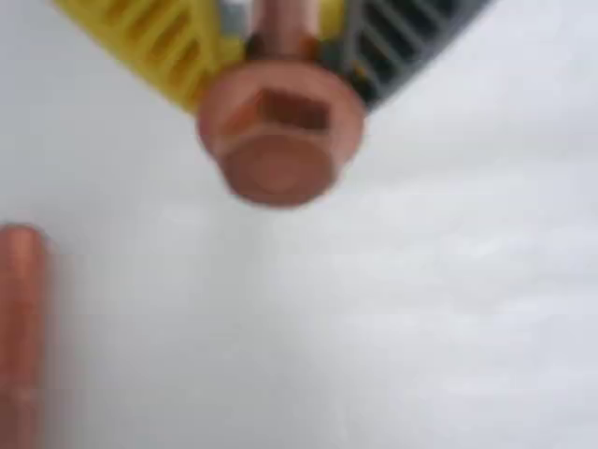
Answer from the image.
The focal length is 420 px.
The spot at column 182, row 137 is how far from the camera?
About 15.8 cm.

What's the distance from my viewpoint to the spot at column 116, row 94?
About 15.4 cm.

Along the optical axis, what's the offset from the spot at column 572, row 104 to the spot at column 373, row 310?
About 2.8 cm.

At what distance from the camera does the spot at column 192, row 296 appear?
About 17.8 cm.

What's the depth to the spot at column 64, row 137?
About 15.9 cm.

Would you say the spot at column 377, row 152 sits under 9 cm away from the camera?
Nope.

